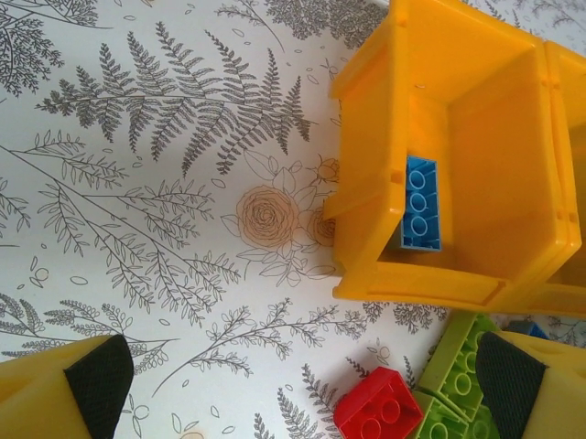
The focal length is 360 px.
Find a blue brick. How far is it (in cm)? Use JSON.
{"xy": [421, 206], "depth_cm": 23.9}
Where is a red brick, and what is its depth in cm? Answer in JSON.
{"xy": [380, 406], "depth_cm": 20.1}
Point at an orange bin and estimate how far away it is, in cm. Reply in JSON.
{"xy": [366, 183], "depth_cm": 18.4}
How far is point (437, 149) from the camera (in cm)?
28.2
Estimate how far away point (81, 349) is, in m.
0.081
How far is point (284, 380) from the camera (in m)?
0.205
